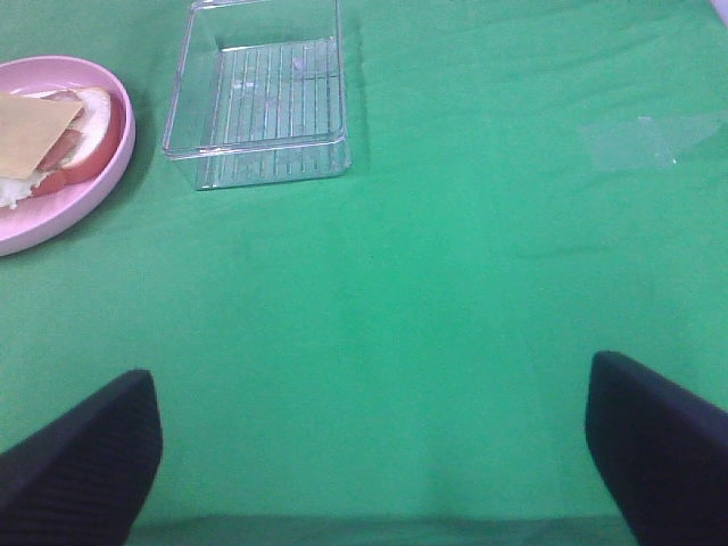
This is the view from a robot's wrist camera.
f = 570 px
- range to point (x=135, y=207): 43.7 cm
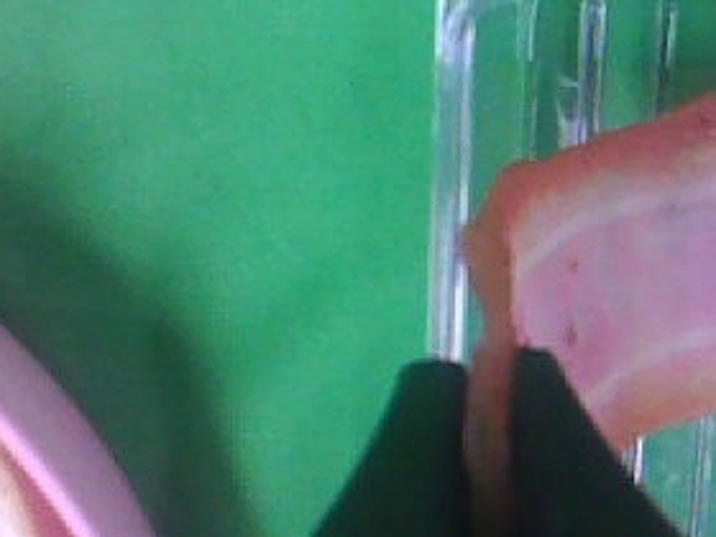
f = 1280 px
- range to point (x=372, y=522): 9.1 cm
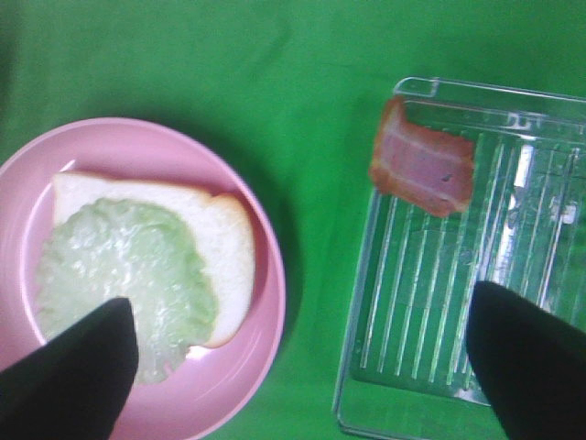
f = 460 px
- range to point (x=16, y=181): 29.5 cm
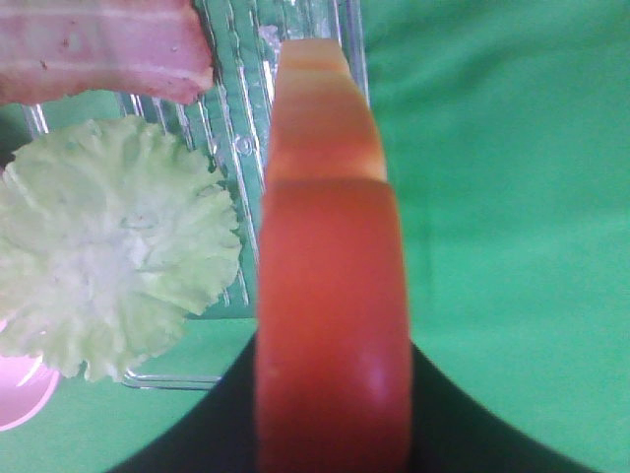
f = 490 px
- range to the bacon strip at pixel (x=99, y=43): 21.5 cm
